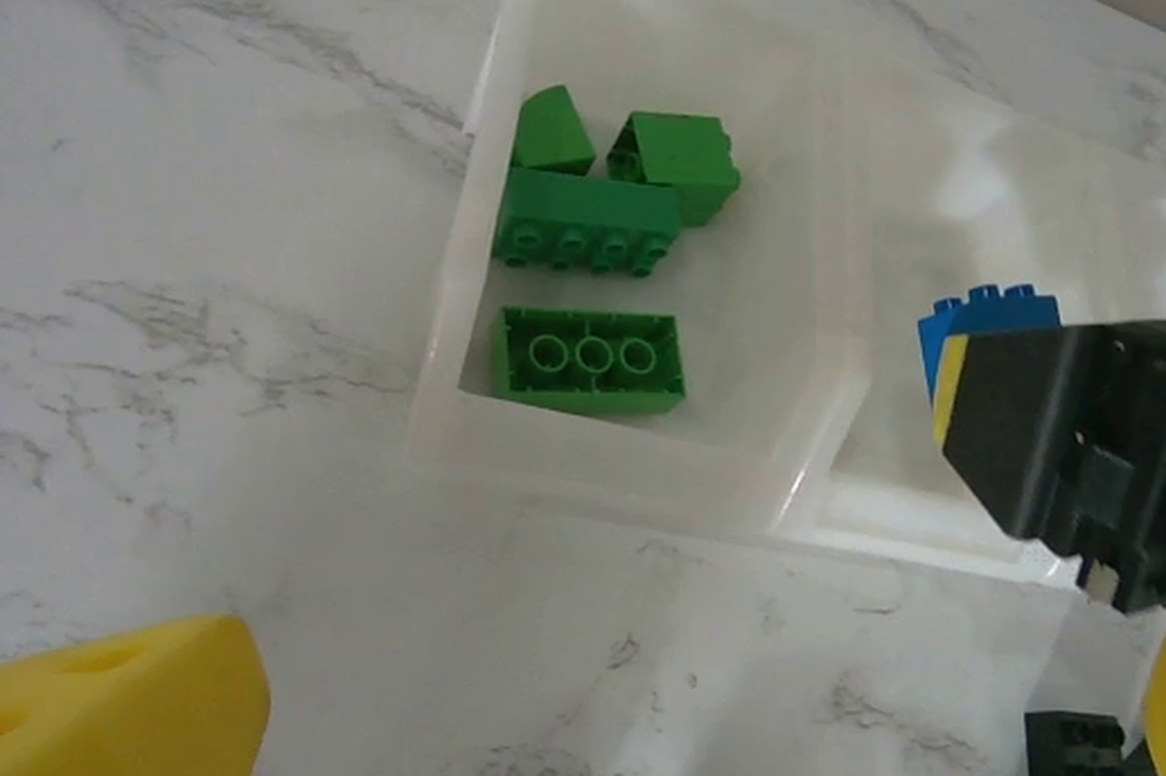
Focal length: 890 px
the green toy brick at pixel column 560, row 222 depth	30.2 cm
